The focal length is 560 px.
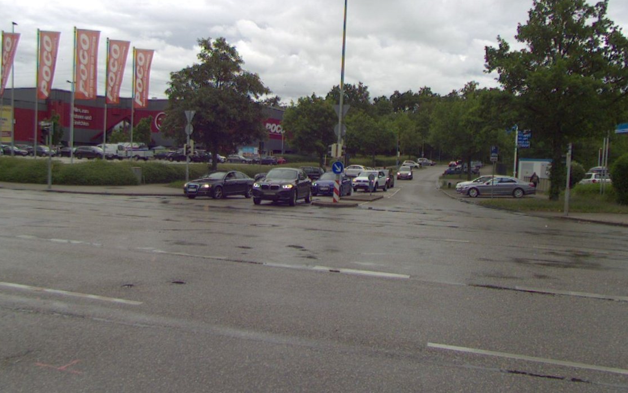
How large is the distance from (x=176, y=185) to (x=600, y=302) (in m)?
26.7

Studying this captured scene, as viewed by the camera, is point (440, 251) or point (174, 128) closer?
point (440, 251)

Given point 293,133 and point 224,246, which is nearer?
point 224,246

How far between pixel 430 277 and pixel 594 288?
2153mm

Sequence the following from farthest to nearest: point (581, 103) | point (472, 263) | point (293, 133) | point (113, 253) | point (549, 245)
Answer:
point (293, 133), point (581, 103), point (549, 245), point (472, 263), point (113, 253)

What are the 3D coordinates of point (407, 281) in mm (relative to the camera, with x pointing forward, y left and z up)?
(7405, -1204, -1066)

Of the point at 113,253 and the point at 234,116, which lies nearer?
the point at 113,253

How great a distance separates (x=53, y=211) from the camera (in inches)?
552

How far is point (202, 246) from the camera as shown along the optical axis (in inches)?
375

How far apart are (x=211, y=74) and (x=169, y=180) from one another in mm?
7626

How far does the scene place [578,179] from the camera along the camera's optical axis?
38750 millimetres

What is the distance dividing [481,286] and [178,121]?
30590 millimetres

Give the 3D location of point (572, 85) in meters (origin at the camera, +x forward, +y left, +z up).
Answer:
(27.10, -12.07, 5.05)

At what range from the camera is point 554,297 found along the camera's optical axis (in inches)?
279

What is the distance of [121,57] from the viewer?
35277 mm

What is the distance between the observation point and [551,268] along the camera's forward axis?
911 centimetres

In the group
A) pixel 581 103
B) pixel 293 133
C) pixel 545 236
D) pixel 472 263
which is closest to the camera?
pixel 472 263

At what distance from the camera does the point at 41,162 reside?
3174cm

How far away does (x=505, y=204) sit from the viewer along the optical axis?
30292 millimetres

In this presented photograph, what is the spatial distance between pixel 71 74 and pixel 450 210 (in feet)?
78.7

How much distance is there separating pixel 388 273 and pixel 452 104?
48.6 metres

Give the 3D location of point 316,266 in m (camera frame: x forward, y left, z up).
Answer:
(8.41, -0.02, -1.00)

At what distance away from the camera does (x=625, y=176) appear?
3241cm
